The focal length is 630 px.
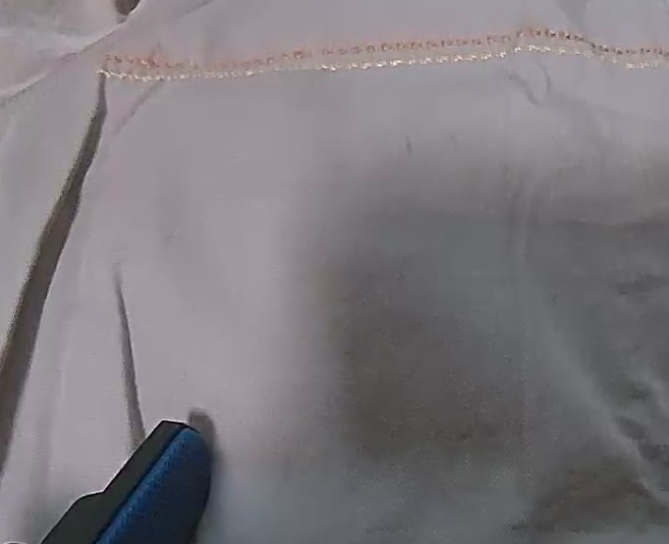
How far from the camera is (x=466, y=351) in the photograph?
0.366 ft

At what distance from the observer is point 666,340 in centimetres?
10.5

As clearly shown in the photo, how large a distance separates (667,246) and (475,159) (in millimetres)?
47

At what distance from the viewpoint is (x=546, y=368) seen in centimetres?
10.7

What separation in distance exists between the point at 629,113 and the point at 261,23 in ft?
0.379

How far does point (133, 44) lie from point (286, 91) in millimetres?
68

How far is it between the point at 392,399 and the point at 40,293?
0.088m

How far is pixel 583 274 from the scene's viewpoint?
0.116 m

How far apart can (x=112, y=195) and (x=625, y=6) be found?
0.158 meters

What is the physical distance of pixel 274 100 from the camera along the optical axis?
0.528ft

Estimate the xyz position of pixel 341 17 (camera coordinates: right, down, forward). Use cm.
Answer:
(0.0, -7.7, 18.1)

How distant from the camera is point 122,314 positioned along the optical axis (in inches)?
5.18

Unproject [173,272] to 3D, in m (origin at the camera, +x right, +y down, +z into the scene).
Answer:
(-0.035, 0.000, 0.134)

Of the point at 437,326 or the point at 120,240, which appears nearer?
the point at 437,326

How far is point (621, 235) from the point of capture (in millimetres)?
120

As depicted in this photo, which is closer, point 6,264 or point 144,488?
point 144,488

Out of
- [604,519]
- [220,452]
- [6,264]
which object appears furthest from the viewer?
[6,264]

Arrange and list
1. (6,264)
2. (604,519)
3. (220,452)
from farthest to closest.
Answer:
(6,264), (220,452), (604,519)

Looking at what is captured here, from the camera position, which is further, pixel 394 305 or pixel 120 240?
pixel 120 240

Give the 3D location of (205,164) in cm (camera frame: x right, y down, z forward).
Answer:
(-3.2, -2.6, 15.1)

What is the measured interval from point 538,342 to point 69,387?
96 mm

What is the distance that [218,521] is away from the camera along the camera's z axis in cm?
10.4

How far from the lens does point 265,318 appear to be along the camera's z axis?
0.407 ft
